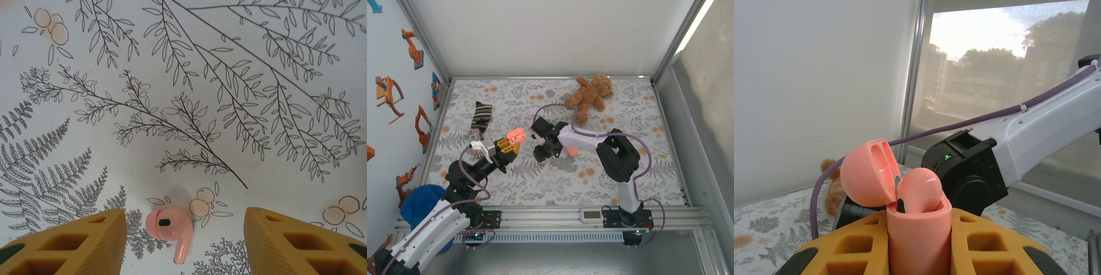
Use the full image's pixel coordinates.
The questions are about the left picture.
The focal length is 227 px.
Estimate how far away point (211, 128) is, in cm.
10.2
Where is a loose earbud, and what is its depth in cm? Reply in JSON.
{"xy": [169, 226], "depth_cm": 10.6}
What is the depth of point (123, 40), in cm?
10.0
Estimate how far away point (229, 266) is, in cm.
11.7
